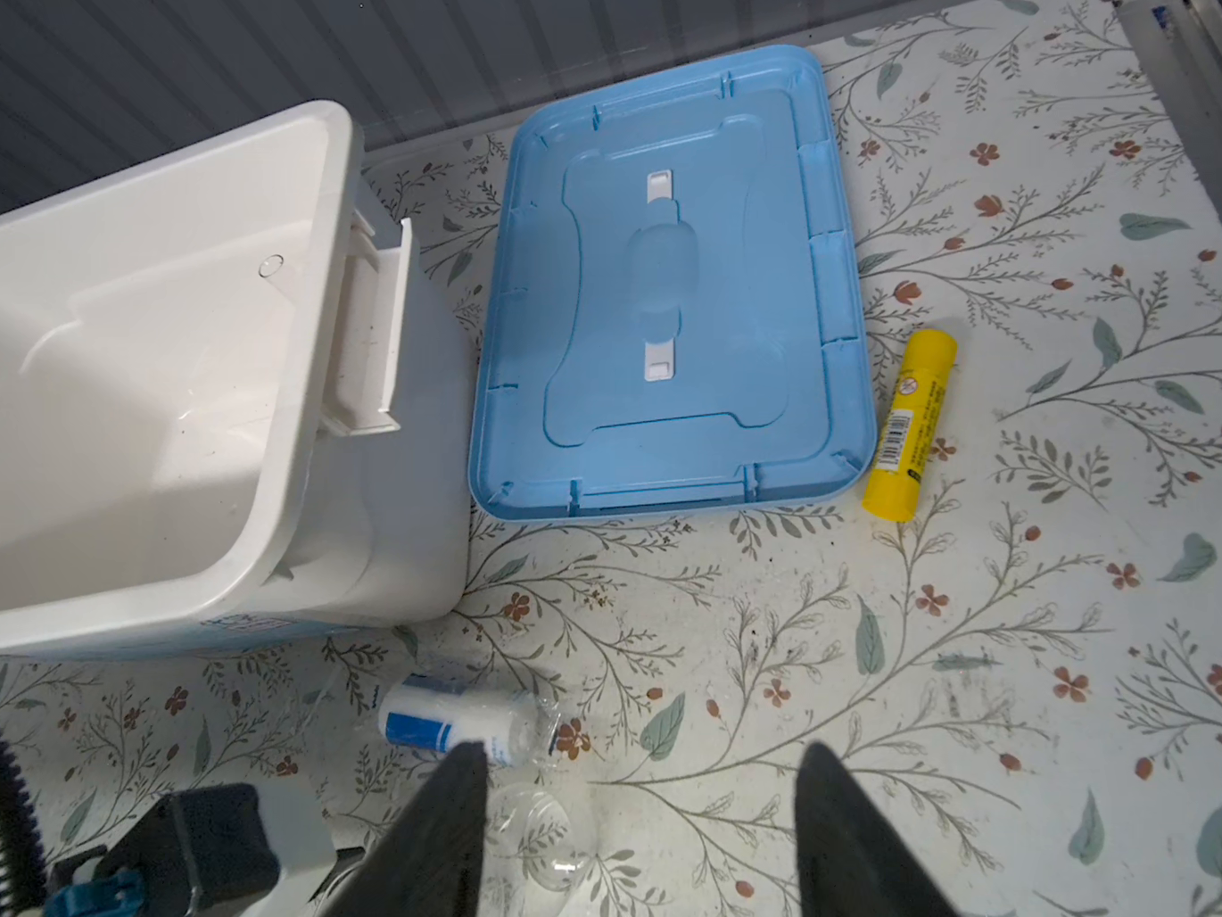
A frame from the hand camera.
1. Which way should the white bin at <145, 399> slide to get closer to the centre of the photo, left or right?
right
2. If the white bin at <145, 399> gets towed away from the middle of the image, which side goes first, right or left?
left
